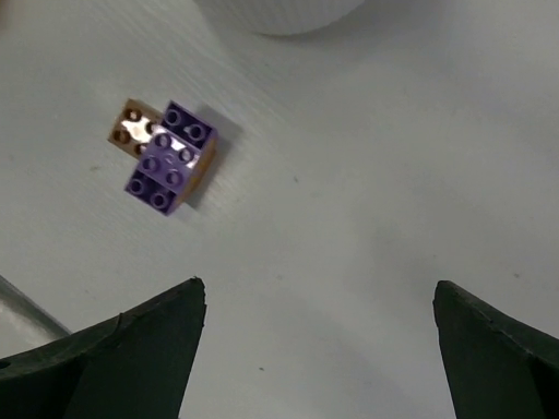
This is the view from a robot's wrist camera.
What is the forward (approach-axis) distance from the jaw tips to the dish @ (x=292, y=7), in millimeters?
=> 125mm
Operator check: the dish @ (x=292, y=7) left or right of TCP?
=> left
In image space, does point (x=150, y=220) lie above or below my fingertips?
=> above
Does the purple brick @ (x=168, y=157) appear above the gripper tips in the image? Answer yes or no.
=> yes
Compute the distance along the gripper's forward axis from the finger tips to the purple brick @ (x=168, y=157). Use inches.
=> 5in
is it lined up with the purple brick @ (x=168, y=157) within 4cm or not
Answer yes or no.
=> no
